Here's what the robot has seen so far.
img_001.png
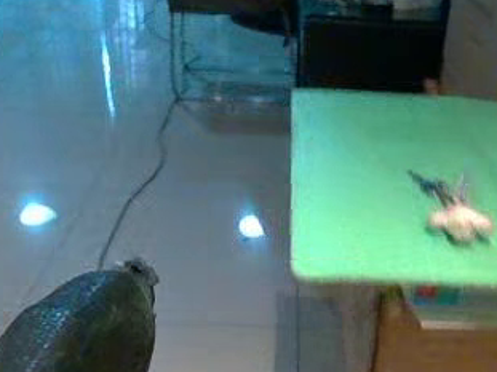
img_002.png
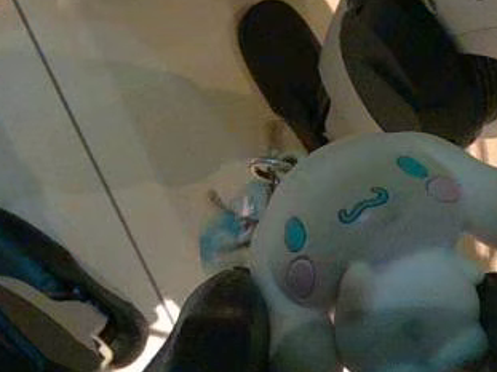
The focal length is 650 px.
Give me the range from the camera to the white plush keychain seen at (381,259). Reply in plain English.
The white plush keychain seen at (381,259) has a depth from the camera of 87mm.

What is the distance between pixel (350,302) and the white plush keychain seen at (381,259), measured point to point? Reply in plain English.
Taking depth into account, pixel (350,302) and the white plush keychain seen at (381,259) are 7mm apart.

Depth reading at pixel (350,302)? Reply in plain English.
In camera coordinates, pixel (350,302) has a depth of 86mm.

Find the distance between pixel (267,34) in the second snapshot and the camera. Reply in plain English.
Pixel (267,34) in the second snapshot has a depth from the camera of 616mm.

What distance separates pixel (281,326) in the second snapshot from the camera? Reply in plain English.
The camera depth at pixel (281,326) in the second snapshot is 88mm.

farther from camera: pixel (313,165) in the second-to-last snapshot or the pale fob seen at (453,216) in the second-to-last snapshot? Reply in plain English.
Comparing pixel (313,165) in the second-to-last snapshot with the pale fob seen at (453,216) in the second-to-last snapshot, the object at greater depth is pixel (313,165) in the second-to-last snapshot.

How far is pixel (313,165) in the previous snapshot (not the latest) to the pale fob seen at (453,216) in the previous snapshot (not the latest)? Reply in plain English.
The pale fob seen at (453,216) in the previous snapshot (not the latest) lies at a distance from pixel (313,165) in the previous snapshot (not the latest) of about 175mm.

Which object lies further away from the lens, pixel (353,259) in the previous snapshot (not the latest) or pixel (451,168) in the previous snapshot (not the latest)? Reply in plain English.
Between pixel (353,259) in the previous snapshot (not the latest) and pixel (451,168) in the previous snapshot (not the latest), the one lying at greater depth is pixel (451,168) in the previous snapshot (not the latest).

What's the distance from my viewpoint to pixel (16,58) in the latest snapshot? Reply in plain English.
Measured from the camera, pixel (16,58) in the latest snapshot is 593mm away.

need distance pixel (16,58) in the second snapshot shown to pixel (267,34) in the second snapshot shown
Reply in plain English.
Measured point to point, pixel (16,58) in the second snapshot shown and pixel (267,34) in the second snapshot shown are 221mm apart.

